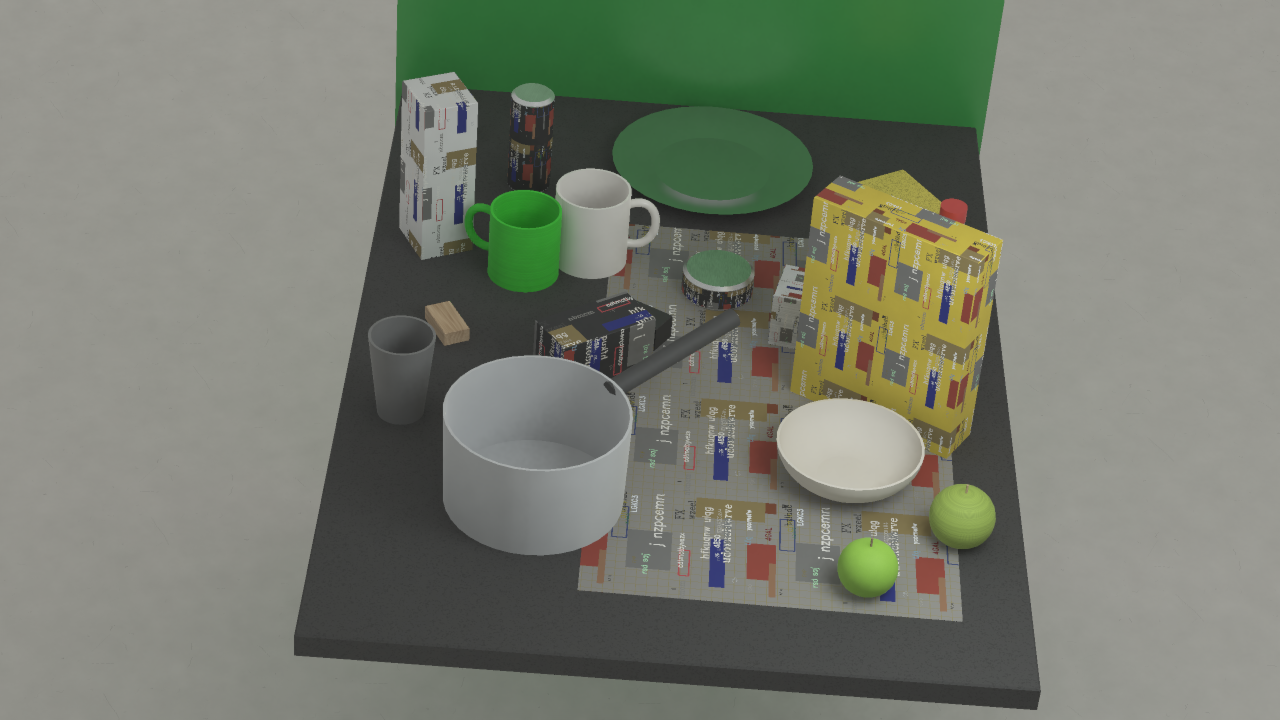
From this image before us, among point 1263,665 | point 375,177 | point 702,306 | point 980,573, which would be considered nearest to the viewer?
point 980,573

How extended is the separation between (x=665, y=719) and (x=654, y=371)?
0.93 m

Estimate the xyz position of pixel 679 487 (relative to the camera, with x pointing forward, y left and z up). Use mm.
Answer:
(3094, -43, -138)

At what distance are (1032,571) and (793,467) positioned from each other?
3.937 feet

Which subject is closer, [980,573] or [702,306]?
[980,573]

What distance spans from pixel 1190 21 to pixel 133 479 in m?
2.41

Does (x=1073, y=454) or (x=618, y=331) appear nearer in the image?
(x=618, y=331)

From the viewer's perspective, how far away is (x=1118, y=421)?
448.0 cm

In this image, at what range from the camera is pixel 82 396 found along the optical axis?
14.283 ft

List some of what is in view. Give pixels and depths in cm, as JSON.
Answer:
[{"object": "pot", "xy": [546, 434], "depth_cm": 313.2}, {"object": "block", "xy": [447, 323], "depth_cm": 327.8}]

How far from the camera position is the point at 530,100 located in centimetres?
346.5

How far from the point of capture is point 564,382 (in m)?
3.09

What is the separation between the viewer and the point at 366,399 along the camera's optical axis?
318.3 cm

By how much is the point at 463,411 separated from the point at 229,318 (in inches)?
61.23

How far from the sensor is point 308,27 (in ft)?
17.38

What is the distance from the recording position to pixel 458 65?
146.24 inches

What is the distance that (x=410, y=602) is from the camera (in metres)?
2.91

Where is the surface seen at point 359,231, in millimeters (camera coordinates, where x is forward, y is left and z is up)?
(4765, 468, 215)
